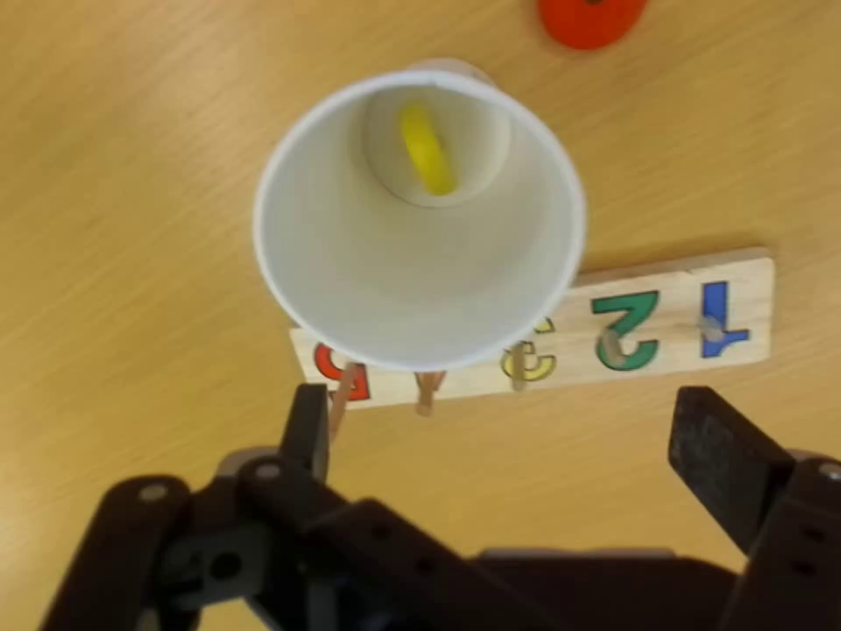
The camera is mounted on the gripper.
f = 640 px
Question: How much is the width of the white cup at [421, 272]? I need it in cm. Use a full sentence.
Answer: To grasp the white cup at [421, 272], the gripper must open about 8.5 cm.

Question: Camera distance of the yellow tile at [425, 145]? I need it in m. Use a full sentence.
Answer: The camera sees the yellow tile at [425, 145] at a depth of 0.245 m.

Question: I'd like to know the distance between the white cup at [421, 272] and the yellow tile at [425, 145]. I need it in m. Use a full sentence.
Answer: The estimated distance from the yellow tile at [425, 145] to the white cup at [421, 272] is 0.053 m.

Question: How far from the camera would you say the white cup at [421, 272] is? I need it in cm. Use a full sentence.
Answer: The white cup at [421, 272] has a depth from the camera of 22.9 cm.

